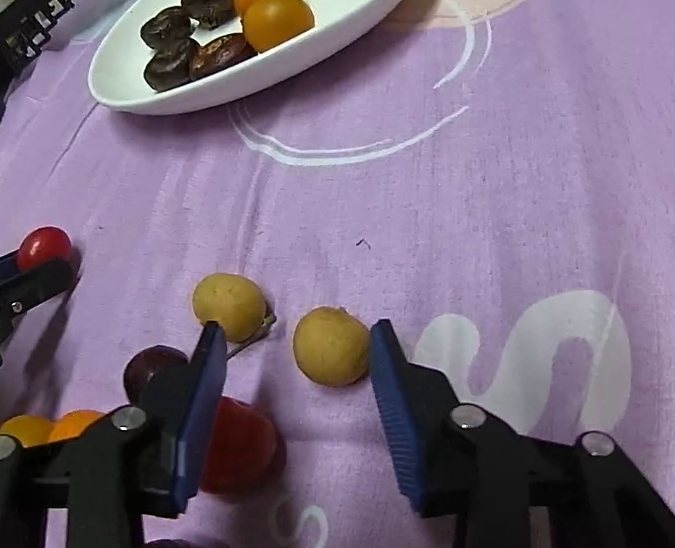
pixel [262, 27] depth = 7.8 inches
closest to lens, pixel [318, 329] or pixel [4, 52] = pixel [318, 329]
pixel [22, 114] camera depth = 13.4 inches
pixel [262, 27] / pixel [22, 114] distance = 12.2 inches
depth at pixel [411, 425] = 3.3 inches
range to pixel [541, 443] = 3.2 inches
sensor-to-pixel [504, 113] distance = 6.6 inches
